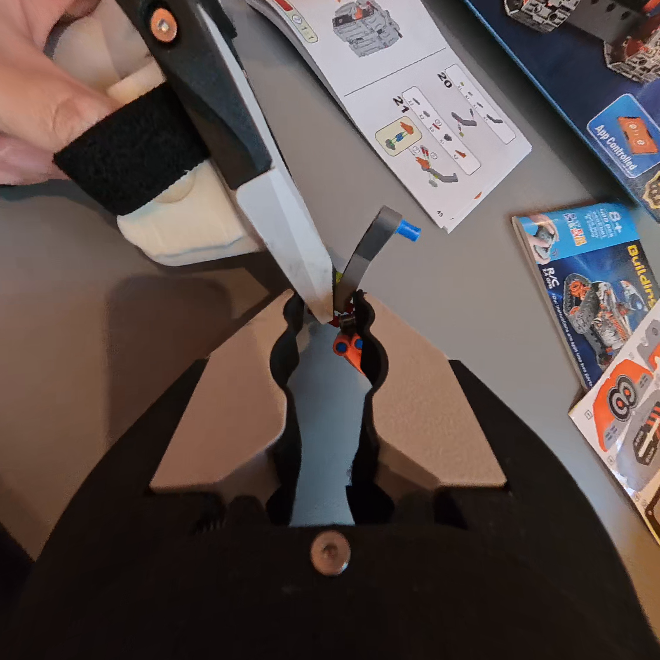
The spot at column 450, row 397 is how far from the camera? Round it. Use a full sentence.
Answer: Along the camera's viewing axis, the spot at column 450, row 397 is 8 cm out.
Looking at this photo, is the spot at column 567, row 43 farther from the camera than the spot at column 73, row 246?
Answer: Yes
Which has the larger depth value, the spot at column 330, row 322 or the spot at column 562, row 452? Use a full sentence.
Answer: Comparing the spot at column 330, row 322 with the spot at column 562, row 452, the object at greater depth is the spot at column 562, row 452.
depth of the spot at column 643, row 271
Round it. Use a full sentence.
Answer: The distance from the camera to the spot at column 643, row 271 is 25 cm.
Camera distance of the spot at column 557, row 7? Round it. Use a full sentence.
Answer: The depth of the spot at column 557, row 7 is 21 cm.
